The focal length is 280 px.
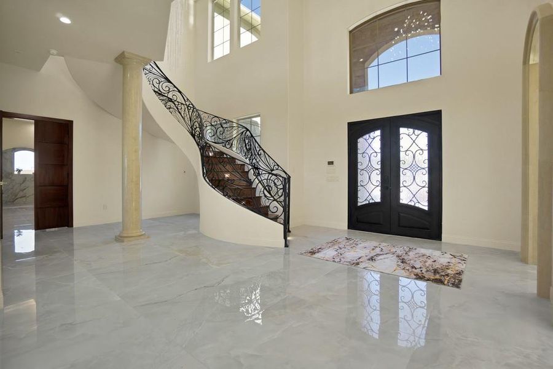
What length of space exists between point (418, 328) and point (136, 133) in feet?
16.6

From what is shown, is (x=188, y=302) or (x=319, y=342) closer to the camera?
(x=319, y=342)

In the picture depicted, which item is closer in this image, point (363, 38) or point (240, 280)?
point (240, 280)

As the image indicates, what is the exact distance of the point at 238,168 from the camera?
6621mm

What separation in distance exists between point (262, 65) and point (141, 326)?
636cm

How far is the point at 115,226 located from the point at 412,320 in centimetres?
640

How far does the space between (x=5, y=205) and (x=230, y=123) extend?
33.7ft

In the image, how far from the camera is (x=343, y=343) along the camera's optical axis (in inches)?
74.0

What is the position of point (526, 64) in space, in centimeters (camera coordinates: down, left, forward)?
(-161, -336, 370)

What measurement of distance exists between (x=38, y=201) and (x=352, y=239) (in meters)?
6.65

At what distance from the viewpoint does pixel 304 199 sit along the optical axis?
6.85 meters

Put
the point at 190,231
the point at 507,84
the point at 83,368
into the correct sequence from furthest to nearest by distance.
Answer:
the point at 190,231, the point at 507,84, the point at 83,368

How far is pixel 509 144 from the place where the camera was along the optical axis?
14.6 ft

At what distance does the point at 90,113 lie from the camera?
21.7 ft

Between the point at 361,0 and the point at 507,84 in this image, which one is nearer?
the point at 507,84

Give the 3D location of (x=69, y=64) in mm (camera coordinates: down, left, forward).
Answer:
(-2234, 3877, 5156)

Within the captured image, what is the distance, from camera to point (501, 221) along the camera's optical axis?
14.9 feet

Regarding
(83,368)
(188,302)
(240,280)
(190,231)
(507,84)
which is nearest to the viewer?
(83,368)

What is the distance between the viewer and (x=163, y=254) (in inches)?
160

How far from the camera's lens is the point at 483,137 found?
15.3 feet

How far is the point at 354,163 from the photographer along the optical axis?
6.12 m

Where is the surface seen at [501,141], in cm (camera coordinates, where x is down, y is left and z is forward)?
(-71, -367, 451)

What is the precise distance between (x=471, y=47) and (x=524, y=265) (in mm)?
3617
